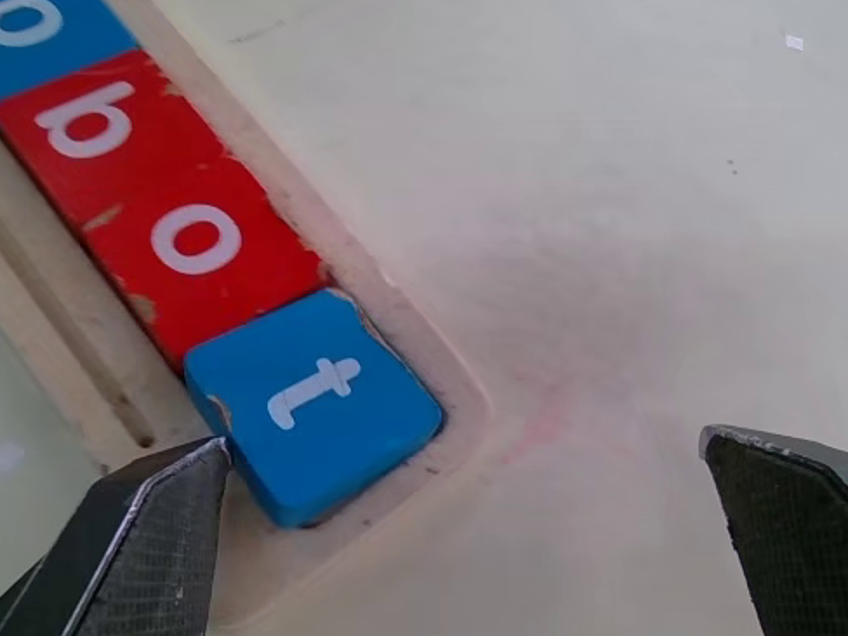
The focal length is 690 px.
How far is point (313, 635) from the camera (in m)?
0.105
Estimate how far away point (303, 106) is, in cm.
14.2
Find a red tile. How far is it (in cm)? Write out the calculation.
Position in the image: (195, 277)
Endpoints: (127, 298), (275, 213)
Size in the image = √((275 - 127)² + (298 - 213)²) = 171 px
Actual size ≈ 2.9 cm
Depth = focal length · actual size / size in the image = 690 · 2.9 / 171 = 11.7 cm
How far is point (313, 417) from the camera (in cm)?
10.5
